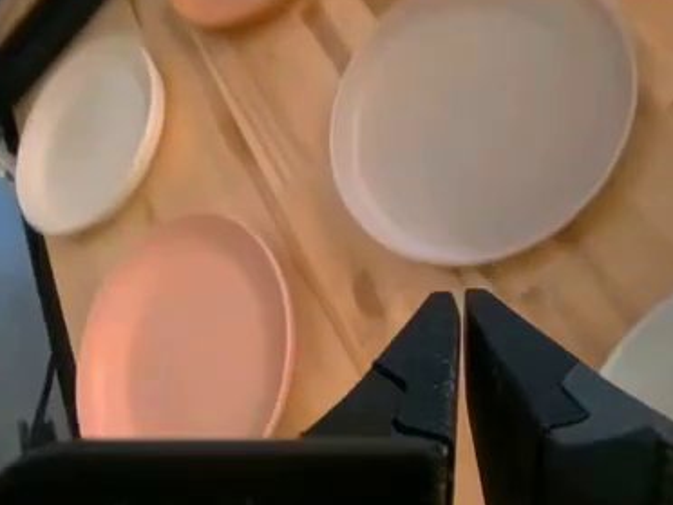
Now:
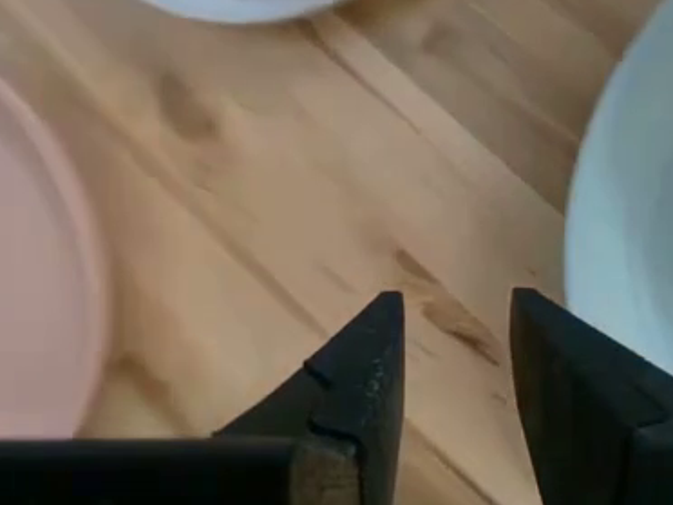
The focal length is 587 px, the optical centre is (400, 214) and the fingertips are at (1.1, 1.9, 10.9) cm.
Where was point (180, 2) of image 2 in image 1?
[388, 238]
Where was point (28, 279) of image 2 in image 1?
[232, 373]
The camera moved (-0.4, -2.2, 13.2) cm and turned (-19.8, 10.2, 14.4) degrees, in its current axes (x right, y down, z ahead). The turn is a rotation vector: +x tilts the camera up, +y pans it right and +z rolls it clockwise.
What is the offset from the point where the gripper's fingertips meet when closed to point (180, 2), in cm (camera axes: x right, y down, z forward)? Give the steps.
Match in image 1: (388, 238)
Lens distortion: small
With the camera's turn undone = (388, 238) rotated by (19.8, -10.2, -14.4) degrees = (259, 46)
Parallax in x = 259 - 180 = 79 px
Pixels from centre = 259 - 400 = -141 px
Depth = (focal length * move right - pixels from centre * move ahead) / parallax = (587 * (-0.4) - (-141) * 13.2) / 79 = (-234.8 - (-1861.2)) / 79 = 1626.4 / 79 = 20.6 cm
Right of the camera: about -7.8 cm
Down from the camera: about -7.5 cm
From the fingertips = (right, down, depth) - fingertips = (-7.8, -7.5, 20.6) - (1.1, 1.9, 10.9) = (-8.9, -9.4, 9.7) cm
Would closing now pinch that exact spot? no
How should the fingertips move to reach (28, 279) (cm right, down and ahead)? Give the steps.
Match in image 1: (232, 373)
Lens distortion: small
With the camera's turn undone = (232, 373) rotated by (19.8, -10.2, -14.4) degrees = (144, 222)
Parallax in x = 144 - 28 = 116 px
Pixels from centre = 144 - 400 = -256 px
Depth = (focal length * move right - pixels from centre * move ahead) / parallax = (587 * (-0.4) - (-256) * 13.2) / 116 = (-234.8 - (-3379.2)) / 116 = 3144.4 / 116 = 27.1 cm
Right of the camera: about -17.4 cm
Down from the camera: about 3.0 cm
From the fingertips = (right, down, depth) - fingertips = (-17.4, 3.0, 27.1) - (1.1, 1.9, 10.9) = (-18.5, 1.1, 16.2) cm
Would closing now pinch that exact spot? no
